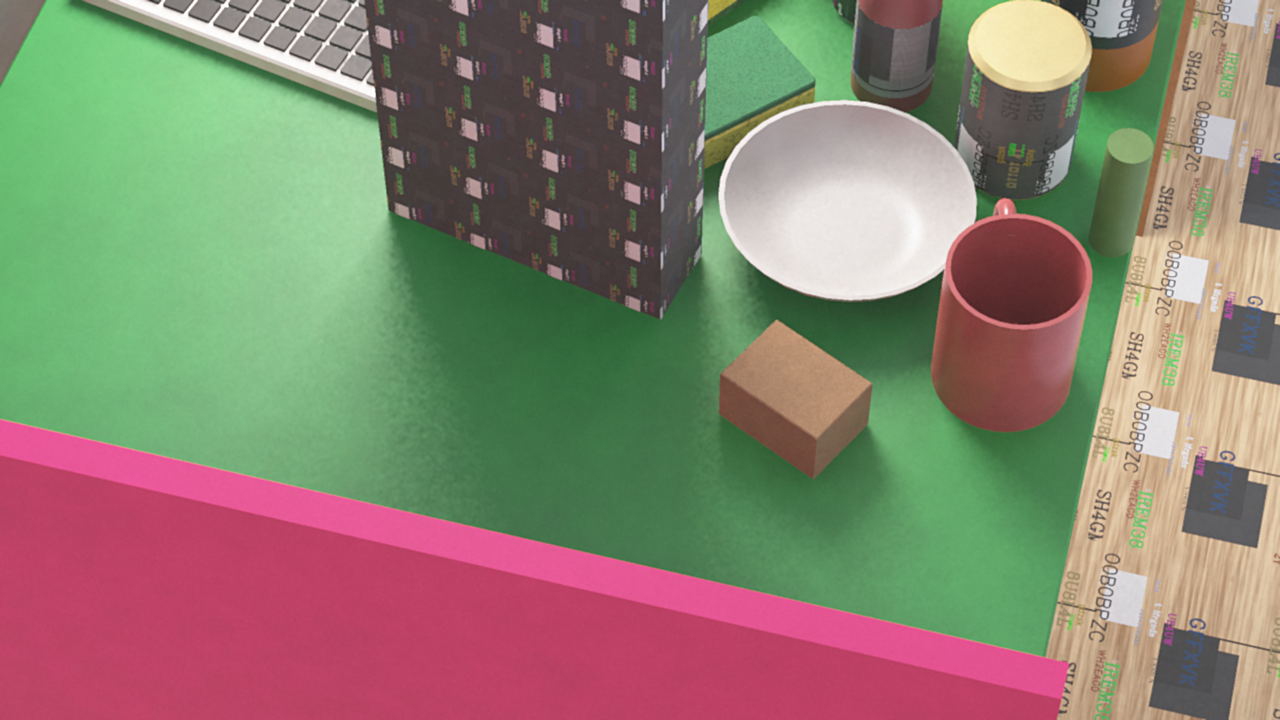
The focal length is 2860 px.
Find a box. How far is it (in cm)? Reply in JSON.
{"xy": [794, 398], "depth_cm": 164.8}
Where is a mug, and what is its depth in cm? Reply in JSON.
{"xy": [1015, 290], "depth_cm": 170.5}
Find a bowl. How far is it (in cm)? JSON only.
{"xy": [846, 200], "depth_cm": 178.4}
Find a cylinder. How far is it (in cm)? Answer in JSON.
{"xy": [1120, 192], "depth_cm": 171.2}
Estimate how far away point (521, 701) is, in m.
1.466
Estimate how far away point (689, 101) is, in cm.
161.9
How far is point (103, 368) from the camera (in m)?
1.713
